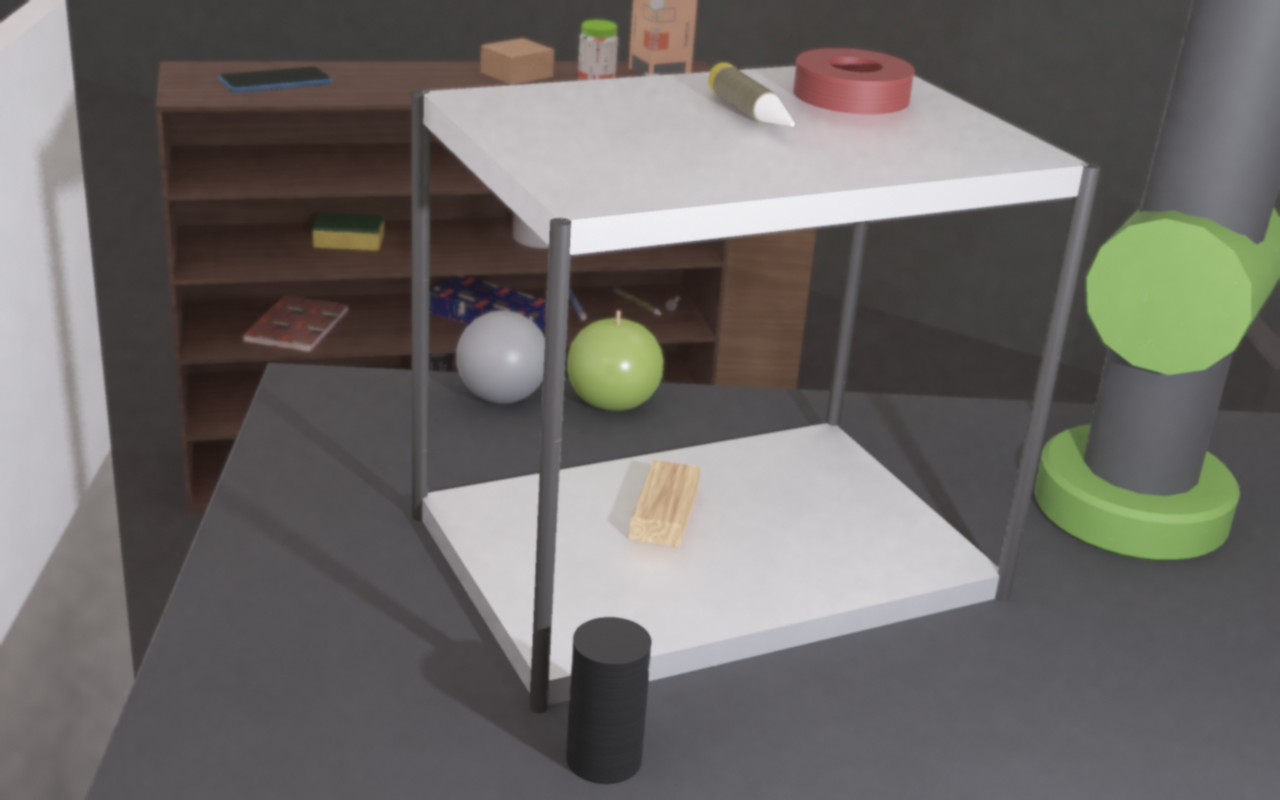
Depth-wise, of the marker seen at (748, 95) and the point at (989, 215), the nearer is the marker seen at (748, 95).
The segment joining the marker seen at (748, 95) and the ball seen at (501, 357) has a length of 32 cm.
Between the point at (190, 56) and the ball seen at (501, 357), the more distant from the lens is the point at (190, 56).
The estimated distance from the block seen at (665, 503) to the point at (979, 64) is 247 cm.
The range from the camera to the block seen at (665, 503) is 98 cm.
